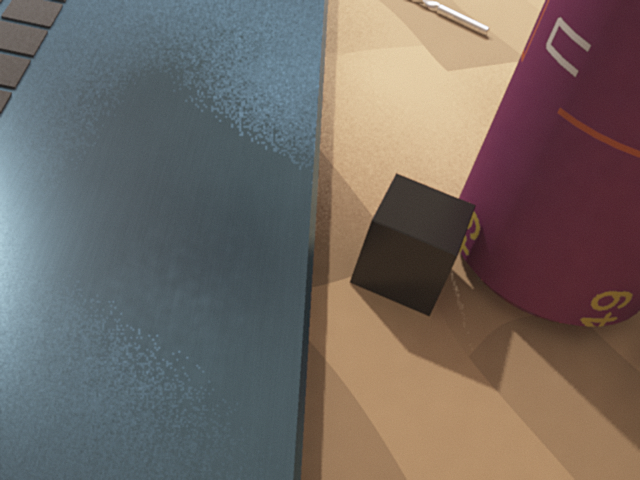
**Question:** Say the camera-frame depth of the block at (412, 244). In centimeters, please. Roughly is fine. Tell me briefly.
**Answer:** Approximately 22 centimetres.

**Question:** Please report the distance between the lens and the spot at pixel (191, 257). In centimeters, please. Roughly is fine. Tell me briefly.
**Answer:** I'd estimate 21 centimetres.

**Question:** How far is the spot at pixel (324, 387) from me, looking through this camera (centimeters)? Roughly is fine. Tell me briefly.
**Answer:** 21 centimetres or so.

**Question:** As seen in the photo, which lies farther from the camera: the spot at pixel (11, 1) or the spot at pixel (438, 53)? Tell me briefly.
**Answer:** The spot at pixel (438, 53) lies farther out.

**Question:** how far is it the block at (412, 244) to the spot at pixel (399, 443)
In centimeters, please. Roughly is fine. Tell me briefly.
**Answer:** Just about 5 centimetres.

